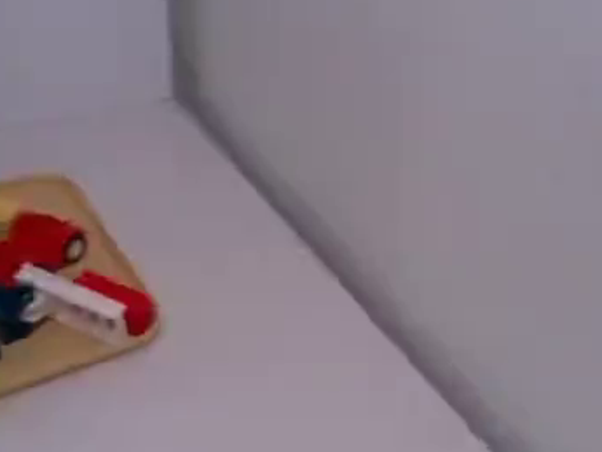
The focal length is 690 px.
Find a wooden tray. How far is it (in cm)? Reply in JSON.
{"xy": [54, 351], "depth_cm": 54.7}
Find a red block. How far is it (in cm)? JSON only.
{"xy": [140, 315], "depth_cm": 55.6}
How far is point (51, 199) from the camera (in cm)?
68.9
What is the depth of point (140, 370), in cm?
54.8
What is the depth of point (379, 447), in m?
0.524
